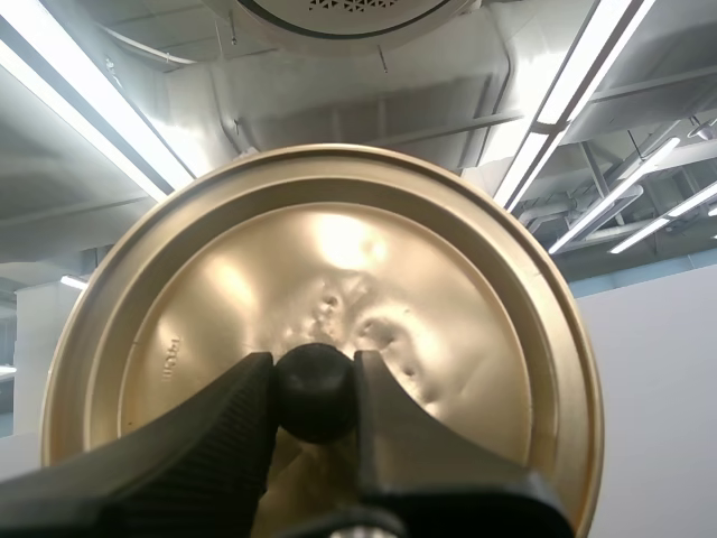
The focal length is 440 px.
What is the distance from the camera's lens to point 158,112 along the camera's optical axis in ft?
7.188

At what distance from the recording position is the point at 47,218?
2710mm

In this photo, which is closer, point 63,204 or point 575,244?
point 63,204

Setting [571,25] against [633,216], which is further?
[633,216]

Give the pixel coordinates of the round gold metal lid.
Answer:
(337, 258)

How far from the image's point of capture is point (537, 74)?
2.294m

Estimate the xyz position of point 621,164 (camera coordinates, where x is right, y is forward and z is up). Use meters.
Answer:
(2.357, 3.996, 0.957)

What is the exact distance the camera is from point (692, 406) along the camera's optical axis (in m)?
0.513

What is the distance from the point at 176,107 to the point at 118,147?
445 mm

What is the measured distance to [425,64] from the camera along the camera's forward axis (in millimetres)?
2123

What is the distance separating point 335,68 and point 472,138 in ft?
3.417

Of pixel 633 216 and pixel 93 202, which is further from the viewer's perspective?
pixel 633 216

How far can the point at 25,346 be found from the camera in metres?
3.710

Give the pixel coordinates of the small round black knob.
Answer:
(316, 405)

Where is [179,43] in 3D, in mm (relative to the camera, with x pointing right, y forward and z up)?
(-902, 2088, 1086)

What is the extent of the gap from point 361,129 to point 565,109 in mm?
1102

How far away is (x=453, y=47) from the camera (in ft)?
6.775

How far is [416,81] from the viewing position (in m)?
2.207

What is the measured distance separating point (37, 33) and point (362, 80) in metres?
1.315
